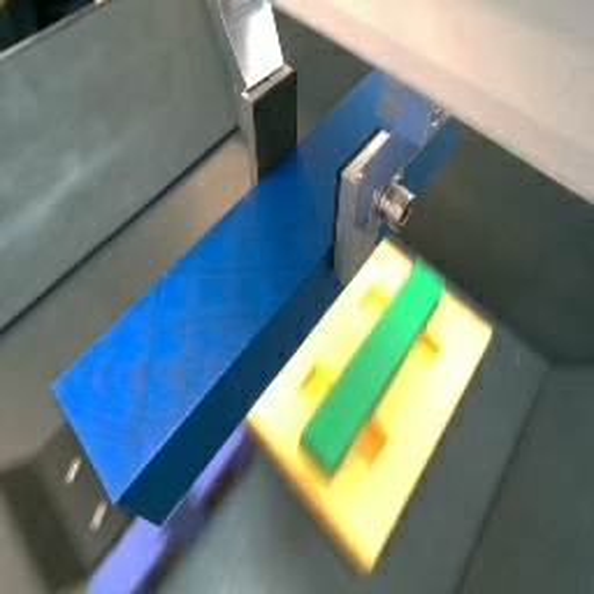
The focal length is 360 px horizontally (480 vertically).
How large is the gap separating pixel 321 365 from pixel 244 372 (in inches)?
10.58

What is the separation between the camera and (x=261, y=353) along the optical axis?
0.128 metres

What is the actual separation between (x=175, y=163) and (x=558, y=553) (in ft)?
1.914

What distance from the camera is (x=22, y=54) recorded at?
0.466m

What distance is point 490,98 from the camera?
0.061 metres

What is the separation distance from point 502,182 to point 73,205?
0.538 metres

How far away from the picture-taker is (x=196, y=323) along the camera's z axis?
122 mm

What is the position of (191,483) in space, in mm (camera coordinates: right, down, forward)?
(-35, 49, 126)

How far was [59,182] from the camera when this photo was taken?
488 millimetres

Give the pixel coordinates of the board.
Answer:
(453, 407)

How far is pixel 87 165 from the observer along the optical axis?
1.658 feet

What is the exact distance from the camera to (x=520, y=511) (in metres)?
0.349

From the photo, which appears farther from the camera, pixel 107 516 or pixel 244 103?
pixel 107 516

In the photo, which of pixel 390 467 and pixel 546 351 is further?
pixel 546 351

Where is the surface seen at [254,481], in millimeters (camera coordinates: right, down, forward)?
(-39, 148, 384)

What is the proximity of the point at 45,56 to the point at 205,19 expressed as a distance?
9.38 inches

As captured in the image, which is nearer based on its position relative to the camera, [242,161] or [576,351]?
[576,351]

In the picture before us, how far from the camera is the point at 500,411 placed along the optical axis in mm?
416
